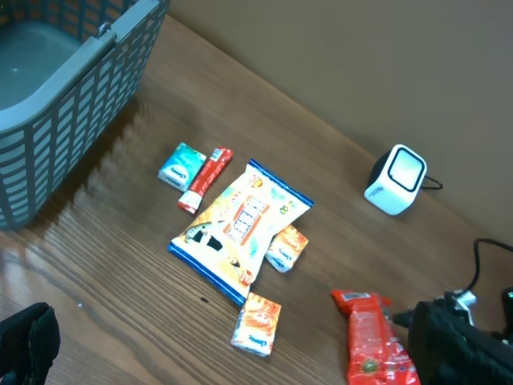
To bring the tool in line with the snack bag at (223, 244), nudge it left.
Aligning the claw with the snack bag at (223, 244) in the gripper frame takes 0.016m to the left and 0.229m down.
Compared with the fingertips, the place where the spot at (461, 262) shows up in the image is higher.
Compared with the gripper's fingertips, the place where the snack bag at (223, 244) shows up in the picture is higher.
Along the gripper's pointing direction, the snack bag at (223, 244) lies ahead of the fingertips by 0.380m.
